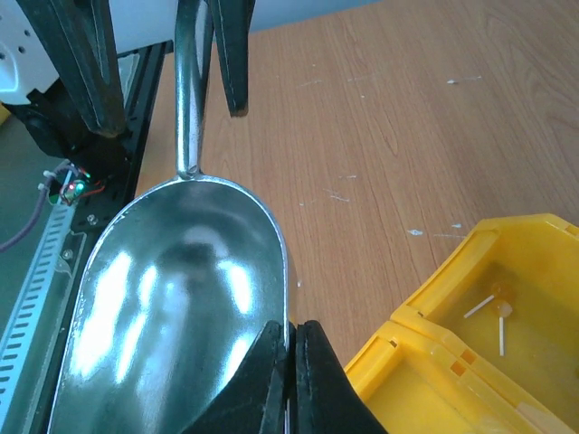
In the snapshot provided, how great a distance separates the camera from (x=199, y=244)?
0.402 feet

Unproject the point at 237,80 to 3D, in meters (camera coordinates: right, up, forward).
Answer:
(-0.015, 0.040, 0.103)

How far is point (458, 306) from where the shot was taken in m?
0.291

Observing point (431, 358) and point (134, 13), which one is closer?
point (431, 358)

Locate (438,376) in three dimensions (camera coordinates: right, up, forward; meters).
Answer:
(0.099, -0.107, 0.234)

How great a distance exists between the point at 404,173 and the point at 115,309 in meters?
0.327

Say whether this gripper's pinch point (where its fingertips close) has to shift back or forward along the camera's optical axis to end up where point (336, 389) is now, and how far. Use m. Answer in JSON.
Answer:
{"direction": "back", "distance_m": 0.033}

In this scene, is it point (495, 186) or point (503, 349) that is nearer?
point (503, 349)

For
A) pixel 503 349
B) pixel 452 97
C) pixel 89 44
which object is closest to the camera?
pixel 89 44

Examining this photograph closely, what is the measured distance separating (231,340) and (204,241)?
34 millimetres

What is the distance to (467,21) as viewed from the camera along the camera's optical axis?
491mm

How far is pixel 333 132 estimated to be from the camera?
43.6 cm

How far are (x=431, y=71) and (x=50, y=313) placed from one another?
540 mm

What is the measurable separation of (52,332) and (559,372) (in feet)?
1.531

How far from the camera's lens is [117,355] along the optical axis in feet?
0.400

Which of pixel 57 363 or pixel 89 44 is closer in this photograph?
pixel 89 44

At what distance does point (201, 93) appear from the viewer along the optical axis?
10.5 cm

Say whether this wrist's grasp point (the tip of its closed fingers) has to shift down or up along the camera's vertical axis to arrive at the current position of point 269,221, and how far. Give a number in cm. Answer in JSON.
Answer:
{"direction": "up", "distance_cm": 3.2}

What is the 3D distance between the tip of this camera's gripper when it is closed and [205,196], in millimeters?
50

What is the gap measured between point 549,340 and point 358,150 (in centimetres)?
25.3

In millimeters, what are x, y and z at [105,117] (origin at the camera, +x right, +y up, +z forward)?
(-54, 29, 102)

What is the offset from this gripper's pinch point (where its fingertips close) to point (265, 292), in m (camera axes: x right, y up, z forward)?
(-0.009, 0.010, 0.018)

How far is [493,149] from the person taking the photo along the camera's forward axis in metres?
0.372

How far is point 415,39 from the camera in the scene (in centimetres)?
49.5

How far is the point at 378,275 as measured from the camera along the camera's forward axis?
32.8 cm

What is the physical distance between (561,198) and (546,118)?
104mm

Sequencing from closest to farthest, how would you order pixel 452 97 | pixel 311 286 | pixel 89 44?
pixel 89 44
pixel 311 286
pixel 452 97
